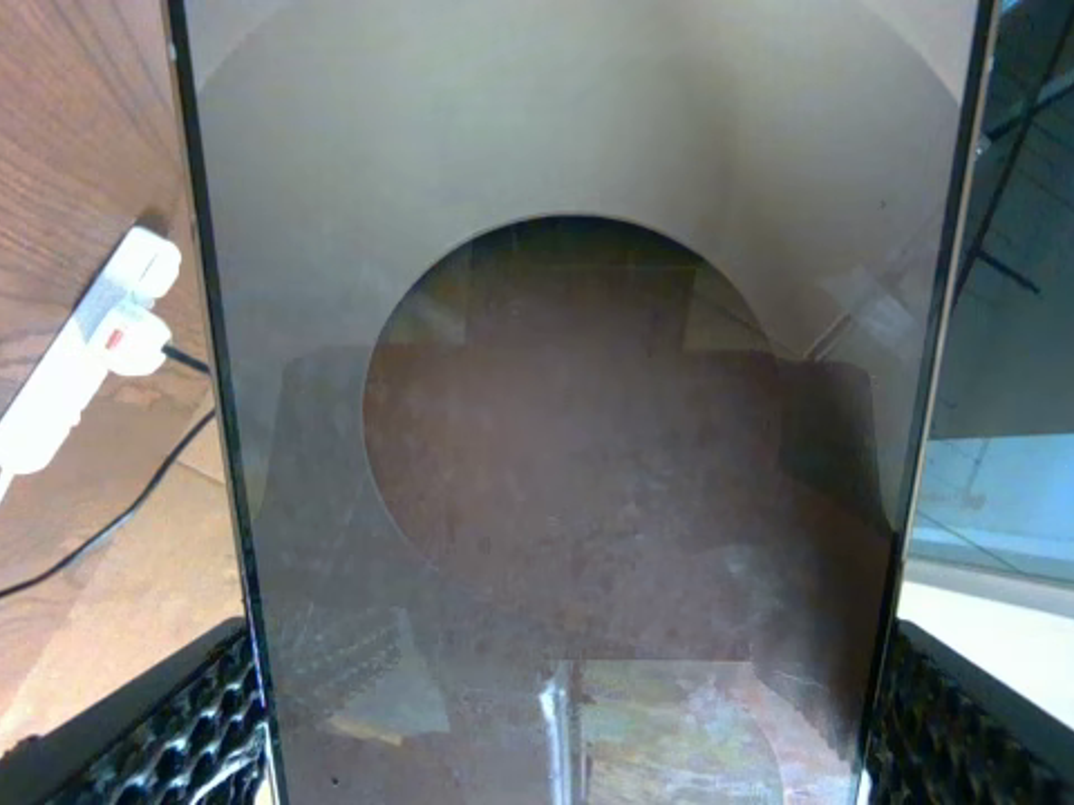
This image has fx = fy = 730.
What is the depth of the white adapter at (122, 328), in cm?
56.3
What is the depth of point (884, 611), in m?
0.09
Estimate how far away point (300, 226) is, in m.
0.08
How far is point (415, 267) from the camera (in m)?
0.08
